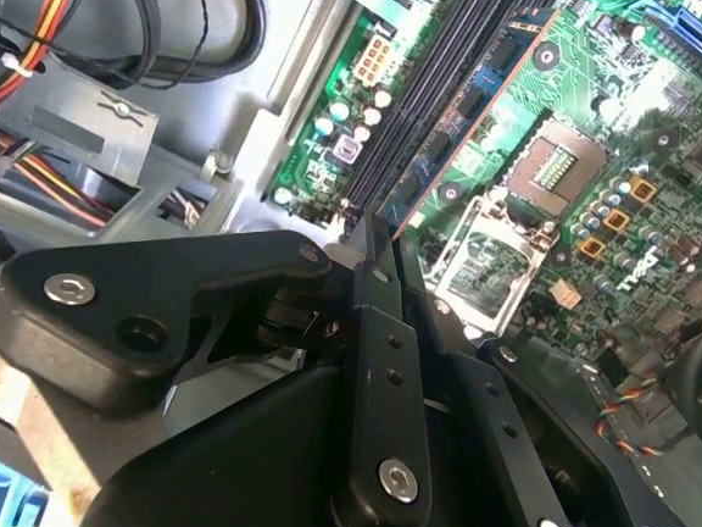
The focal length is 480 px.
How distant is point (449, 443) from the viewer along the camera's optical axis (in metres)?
0.082

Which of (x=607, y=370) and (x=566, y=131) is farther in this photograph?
(x=607, y=370)

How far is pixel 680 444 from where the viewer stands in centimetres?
23.9

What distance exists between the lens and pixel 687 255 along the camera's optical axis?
10.11 inches

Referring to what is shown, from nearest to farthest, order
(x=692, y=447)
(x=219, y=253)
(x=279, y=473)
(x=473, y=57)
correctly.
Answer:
(x=279, y=473)
(x=219, y=253)
(x=473, y=57)
(x=692, y=447)

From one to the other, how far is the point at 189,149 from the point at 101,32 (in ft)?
0.203

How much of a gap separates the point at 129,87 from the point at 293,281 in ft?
0.583

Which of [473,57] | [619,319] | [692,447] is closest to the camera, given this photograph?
[473,57]

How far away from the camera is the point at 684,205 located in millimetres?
246

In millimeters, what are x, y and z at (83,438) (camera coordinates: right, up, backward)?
(-34, -23, -63)

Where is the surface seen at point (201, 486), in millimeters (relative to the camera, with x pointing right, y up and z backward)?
(-18, -27, -58)

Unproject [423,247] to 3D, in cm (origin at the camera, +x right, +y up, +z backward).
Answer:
(3.9, 0.9, -25.7)

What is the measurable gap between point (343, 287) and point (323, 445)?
48 mm

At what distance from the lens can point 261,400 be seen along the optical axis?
0.075 metres

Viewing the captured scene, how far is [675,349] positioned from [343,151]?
0.210 m

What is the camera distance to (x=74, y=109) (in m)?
0.181

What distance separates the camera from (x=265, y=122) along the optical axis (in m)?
0.231

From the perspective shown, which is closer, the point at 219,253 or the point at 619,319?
the point at 219,253

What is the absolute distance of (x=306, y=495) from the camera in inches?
2.50

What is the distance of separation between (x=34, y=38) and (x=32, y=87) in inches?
0.78

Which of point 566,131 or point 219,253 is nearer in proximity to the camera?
point 219,253

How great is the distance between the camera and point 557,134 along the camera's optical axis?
0.744 feet
